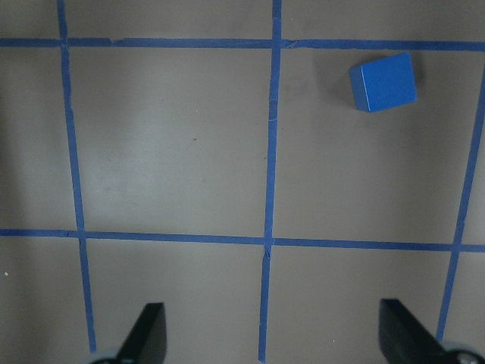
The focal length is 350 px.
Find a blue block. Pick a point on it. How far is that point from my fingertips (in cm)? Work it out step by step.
Where the fingertips would meet: pixel (269, 309), depth ~ 16.0 cm
Blue block: pixel (383, 83), depth ~ 35.3 cm
Forward = object depth - fingertip depth = 35.3 - 16.0 = 19.3 cm
Right of the fingertips ~ 12.7 cm
Down from the fingertips ~ -15.7 cm
Total distance = sqrt(forward**2 + right**2 + down**2) = sqrt(19.3**2 + 12.7**2 + (-15.7)**2) = 27.9 cm
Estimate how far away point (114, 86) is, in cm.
41.7
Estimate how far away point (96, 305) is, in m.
0.491
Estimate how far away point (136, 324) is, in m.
0.127
